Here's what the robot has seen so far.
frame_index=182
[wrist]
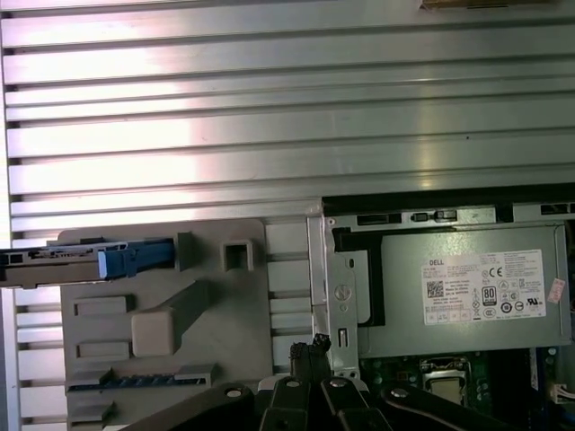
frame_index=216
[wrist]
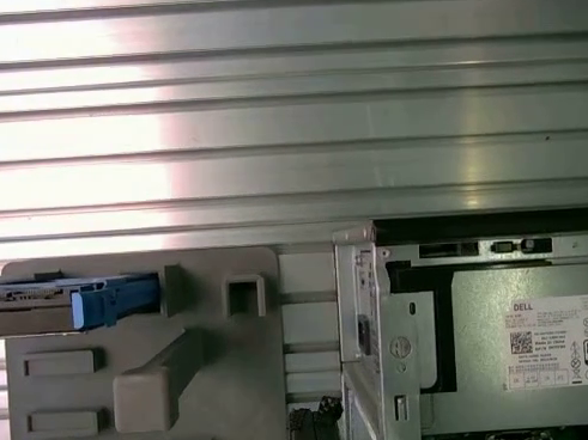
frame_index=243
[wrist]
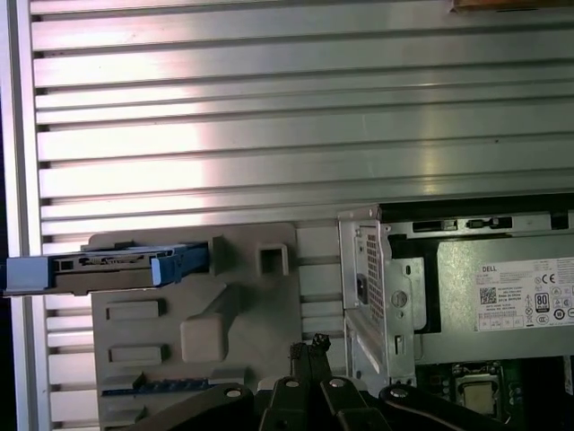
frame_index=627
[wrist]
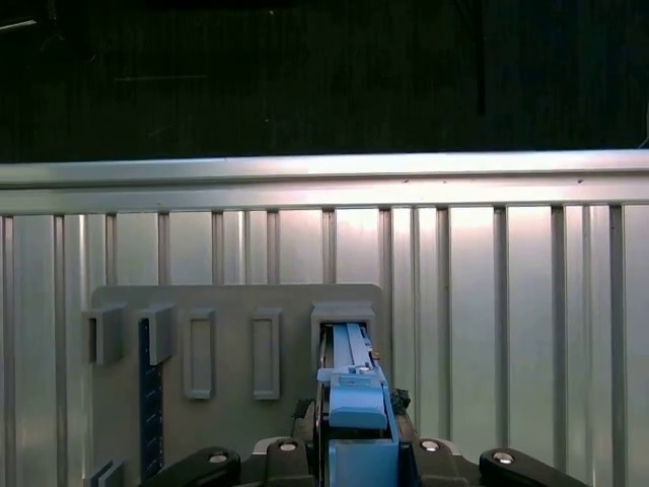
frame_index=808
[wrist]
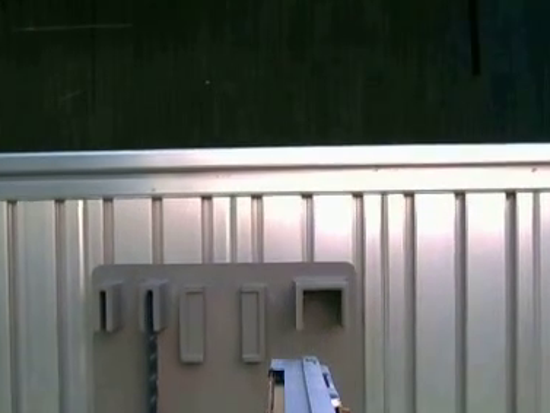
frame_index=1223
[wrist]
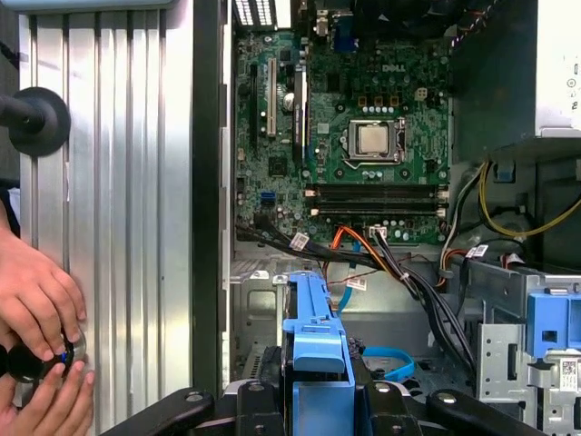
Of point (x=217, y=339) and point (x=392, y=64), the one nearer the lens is point (x=217, y=339).
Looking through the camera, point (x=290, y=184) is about 41.4 cm away.
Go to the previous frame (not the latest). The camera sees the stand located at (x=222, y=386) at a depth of 43.9 cm.
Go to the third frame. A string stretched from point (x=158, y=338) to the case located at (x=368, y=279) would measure 22.4 cm.
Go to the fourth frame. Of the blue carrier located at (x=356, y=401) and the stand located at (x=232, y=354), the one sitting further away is the stand.
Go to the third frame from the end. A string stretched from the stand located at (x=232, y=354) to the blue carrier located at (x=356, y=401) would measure 16.1 cm.
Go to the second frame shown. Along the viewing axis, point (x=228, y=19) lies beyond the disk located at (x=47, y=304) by 16.7 cm.
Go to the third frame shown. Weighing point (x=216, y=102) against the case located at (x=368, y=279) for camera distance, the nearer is the case located at (x=368, y=279).
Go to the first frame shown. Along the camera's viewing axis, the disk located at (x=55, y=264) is 22.5 cm out.
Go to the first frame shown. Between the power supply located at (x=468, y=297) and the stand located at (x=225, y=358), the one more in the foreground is the power supply.
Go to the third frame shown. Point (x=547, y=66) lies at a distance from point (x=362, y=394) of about 43.1 cm.
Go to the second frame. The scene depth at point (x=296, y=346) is 37.5 cm.
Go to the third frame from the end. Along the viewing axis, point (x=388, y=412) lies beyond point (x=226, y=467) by 3.3 cm.
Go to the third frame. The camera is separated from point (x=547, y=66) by 37.9 cm.
